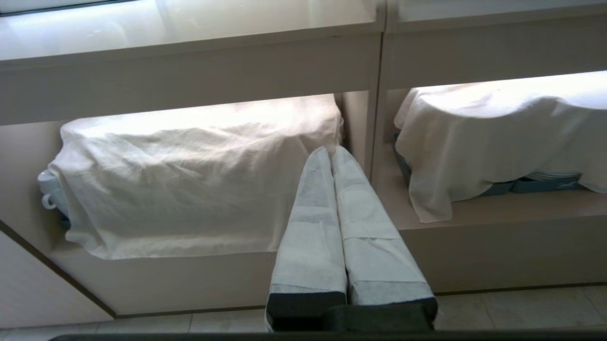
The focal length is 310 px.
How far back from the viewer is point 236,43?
435 millimetres

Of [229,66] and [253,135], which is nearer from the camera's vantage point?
[229,66]

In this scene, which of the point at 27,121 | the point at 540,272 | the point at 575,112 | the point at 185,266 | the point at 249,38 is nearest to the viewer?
the point at 249,38

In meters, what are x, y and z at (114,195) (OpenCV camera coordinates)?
(-0.487, 0.057, 0.784)

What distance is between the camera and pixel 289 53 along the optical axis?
45.2 cm

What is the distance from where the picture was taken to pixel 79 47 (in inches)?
17.72

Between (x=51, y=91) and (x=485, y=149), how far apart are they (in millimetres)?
851

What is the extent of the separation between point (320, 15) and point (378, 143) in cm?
24.7

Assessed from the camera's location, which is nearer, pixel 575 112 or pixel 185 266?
pixel 575 112

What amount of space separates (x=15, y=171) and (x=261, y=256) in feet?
2.047

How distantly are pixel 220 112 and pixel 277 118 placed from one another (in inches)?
6.40

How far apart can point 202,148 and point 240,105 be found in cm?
16.0

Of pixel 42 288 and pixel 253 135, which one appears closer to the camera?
pixel 253 135

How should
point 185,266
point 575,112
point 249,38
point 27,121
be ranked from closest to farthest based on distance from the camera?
point 249,38, point 27,121, point 575,112, point 185,266

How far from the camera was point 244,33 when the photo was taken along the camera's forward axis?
0.431 meters

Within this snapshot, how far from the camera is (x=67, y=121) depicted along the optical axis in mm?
864

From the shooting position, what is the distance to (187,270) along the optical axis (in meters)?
0.866

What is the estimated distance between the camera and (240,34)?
432mm

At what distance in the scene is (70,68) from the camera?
0.455m

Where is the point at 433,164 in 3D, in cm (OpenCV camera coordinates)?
(31.9, -2.3, 77.0)

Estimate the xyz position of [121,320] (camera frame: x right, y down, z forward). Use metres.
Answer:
(-0.642, 0.514, 1.066)

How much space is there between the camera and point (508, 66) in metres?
0.479

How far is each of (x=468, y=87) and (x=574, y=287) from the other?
32.79 inches
